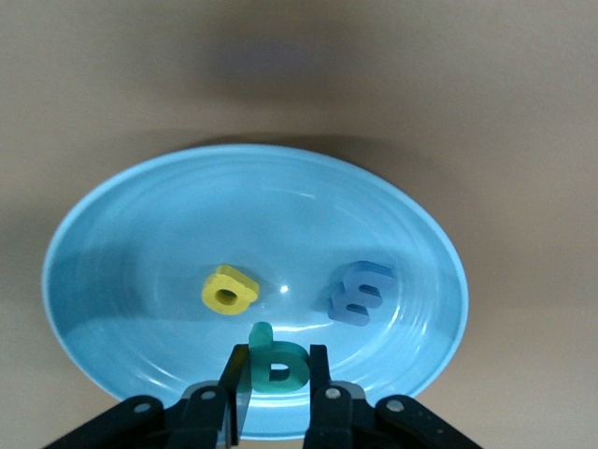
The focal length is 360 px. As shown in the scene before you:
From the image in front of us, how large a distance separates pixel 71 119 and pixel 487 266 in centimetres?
20.7

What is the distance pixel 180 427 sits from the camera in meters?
0.094

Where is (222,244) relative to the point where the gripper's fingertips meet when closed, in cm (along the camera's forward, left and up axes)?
(0.7, 2.7, 5.5)

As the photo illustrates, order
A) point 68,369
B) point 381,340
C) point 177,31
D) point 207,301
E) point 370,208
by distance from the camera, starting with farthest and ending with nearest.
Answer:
1. point 68,369
2. point 381,340
3. point 207,301
4. point 370,208
5. point 177,31

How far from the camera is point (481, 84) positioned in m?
0.141

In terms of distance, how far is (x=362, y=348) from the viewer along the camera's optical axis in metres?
0.211

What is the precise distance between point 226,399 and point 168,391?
120 millimetres

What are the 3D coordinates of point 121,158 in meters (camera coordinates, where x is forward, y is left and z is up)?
(0.155, 0.077, 0.030)

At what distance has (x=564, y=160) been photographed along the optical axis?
159mm

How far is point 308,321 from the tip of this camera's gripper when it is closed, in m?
0.041

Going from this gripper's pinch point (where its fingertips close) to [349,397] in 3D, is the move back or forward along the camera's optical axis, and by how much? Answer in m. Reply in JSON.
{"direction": "back", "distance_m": 0.048}

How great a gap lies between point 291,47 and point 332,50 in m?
0.015

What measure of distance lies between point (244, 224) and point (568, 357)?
229mm

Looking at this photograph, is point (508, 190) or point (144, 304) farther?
point (144, 304)

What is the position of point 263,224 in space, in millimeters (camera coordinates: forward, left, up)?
(166, 17, 2)

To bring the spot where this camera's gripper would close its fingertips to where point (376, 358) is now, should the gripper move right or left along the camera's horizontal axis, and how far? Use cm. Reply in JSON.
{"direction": "right", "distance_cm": 5.4}

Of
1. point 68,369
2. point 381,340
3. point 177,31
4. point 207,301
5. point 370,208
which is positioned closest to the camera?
point 177,31

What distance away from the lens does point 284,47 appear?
133 mm

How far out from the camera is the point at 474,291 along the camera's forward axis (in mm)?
201

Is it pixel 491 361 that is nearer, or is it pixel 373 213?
pixel 373 213

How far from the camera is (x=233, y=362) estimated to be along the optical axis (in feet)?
0.470

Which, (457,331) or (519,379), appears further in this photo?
(519,379)

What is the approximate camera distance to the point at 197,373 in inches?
8.54

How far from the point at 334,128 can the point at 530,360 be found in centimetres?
20.5

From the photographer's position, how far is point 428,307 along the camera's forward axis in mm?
184

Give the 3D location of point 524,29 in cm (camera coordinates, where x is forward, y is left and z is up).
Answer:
(13.1, -8.1, 7.3)

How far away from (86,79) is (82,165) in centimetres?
3.7
